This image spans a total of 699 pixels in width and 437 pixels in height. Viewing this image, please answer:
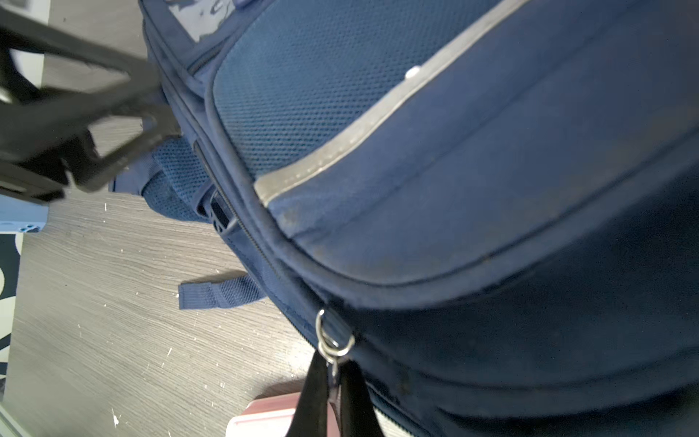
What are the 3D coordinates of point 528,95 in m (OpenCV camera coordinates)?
(0.051, -0.030, 0.064)

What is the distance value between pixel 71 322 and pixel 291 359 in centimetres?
37.1

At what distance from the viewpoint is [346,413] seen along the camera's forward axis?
65 millimetres

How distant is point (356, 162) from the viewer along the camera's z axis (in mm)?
73

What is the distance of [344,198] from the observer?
73 millimetres

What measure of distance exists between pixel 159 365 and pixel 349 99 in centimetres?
33.2

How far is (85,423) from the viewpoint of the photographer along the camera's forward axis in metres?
0.318

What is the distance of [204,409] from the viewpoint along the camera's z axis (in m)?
0.239

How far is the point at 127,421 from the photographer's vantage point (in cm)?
28.5

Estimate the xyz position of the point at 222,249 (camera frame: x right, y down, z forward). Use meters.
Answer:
(-0.113, 0.028, 0.243)

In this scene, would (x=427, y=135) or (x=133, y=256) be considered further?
(x=133, y=256)

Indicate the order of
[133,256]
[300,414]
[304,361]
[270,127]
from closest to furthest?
[300,414] < [270,127] < [304,361] < [133,256]

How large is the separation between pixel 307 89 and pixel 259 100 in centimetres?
2.3

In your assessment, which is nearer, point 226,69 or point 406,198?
point 406,198

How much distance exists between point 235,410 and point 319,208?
239mm

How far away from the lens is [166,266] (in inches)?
10.82

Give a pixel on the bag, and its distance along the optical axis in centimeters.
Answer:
[492,189], 6.1 centimeters

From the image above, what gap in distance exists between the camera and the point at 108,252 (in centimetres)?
32.2
